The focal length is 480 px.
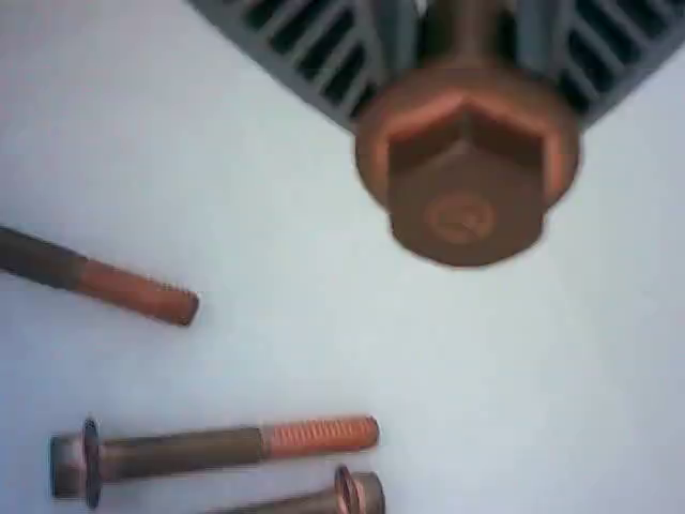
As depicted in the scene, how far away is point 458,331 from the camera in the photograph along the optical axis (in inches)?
10.13

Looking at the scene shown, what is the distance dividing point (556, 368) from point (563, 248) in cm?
6.0

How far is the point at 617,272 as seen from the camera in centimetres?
23.3

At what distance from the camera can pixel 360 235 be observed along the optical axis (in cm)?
26.8

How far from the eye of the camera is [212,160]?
289mm

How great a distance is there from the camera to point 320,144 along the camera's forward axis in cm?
26.9

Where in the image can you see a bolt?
(468, 170)

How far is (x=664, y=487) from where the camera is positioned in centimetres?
23.0

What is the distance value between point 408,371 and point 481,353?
0.132 feet

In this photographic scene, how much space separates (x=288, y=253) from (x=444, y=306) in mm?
94

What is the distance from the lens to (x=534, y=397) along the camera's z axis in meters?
0.248

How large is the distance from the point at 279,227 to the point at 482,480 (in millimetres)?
176

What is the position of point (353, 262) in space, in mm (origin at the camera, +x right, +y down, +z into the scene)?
(7, 3, 271)

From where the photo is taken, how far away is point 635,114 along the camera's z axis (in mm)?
225

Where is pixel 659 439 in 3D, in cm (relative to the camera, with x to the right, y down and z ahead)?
(15.2, 8.8, 23.2)
